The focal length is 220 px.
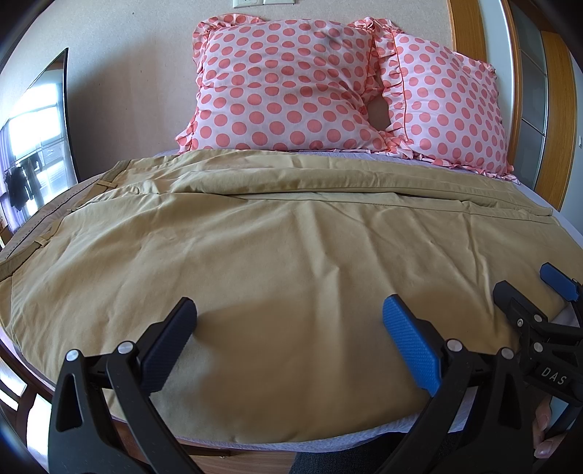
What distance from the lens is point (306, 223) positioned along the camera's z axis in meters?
0.186

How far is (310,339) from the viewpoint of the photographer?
10.0 centimetres

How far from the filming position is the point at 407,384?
0.244ft

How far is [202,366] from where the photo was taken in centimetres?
8.5

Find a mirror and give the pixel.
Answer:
(33, 146)

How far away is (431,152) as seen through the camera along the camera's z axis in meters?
0.396

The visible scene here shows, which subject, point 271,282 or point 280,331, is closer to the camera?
point 280,331

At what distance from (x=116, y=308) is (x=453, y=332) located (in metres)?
0.200

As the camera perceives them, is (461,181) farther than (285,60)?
No

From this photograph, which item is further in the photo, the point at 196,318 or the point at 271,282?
the point at 271,282

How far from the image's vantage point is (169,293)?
0.119 m

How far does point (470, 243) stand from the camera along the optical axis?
15.7 centimetres

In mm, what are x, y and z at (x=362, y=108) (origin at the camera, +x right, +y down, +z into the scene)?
(179, -326, 474)

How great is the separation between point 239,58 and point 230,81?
7.0 centimetres

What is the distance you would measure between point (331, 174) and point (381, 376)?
19.1cm

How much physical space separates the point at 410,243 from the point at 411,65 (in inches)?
19.95

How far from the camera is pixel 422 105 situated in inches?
14.93

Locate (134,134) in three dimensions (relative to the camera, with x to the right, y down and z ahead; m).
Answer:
(-0.519, -0.343, 0.547)
